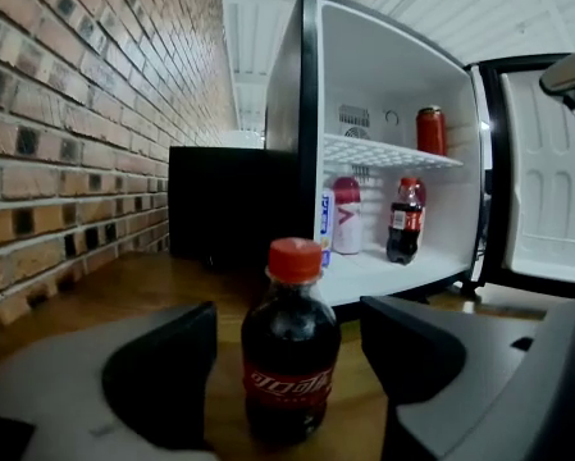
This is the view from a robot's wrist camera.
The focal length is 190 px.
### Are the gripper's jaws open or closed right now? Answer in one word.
Open

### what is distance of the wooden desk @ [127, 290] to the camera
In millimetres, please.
292

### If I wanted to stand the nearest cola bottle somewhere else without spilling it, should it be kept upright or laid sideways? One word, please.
Upright

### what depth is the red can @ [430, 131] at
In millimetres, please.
313

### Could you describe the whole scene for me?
A bottle of dark cola with a red cap stands on a brown wooden surface between the gripper's jaws. Behind it is a small fridge with its door wide open, holding a few drinks on its shelves. A brick wall runs along the left side, with a black box-like object near it.

